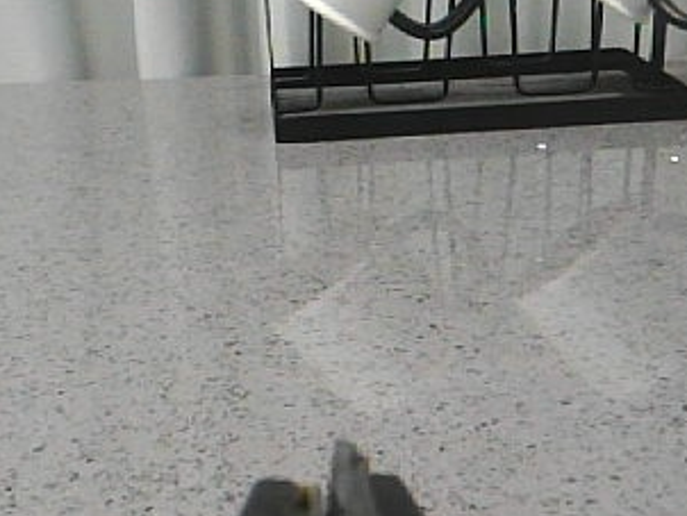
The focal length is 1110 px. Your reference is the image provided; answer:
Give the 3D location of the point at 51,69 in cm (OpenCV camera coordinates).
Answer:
(-20.0, -12.9, 76.7)

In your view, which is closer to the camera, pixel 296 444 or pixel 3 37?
pixel 296 444

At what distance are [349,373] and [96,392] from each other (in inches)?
3.08

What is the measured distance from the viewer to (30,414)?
329mm

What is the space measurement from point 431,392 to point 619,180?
0.742 ft

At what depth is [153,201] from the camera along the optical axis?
0.519 meters

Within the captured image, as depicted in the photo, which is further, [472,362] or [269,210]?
[269,210]

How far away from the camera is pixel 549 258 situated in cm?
43.4

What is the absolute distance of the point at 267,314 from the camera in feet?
1.286

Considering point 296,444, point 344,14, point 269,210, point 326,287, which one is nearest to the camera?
point 296,444

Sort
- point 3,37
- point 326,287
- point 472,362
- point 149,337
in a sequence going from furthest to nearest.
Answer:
1. point 3,37
2. point 326,287
3. point 149,337
4. point 472,362

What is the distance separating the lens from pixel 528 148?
22.66 inches

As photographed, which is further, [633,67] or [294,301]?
[633,67]

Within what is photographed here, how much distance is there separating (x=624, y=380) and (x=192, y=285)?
167 millimetres

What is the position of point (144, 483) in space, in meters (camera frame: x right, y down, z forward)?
(-0.053, 0.060, 0.292)

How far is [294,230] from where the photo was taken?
47.5 centimetres

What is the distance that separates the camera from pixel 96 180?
0.553 m

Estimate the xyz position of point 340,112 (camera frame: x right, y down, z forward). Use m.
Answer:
(-0.002, -0.082, 0.630)

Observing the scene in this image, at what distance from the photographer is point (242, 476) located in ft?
0.963

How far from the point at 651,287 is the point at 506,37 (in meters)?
0.381

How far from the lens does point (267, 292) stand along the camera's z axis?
412 mm

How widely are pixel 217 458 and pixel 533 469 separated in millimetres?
85

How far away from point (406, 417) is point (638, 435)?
0.210 ft
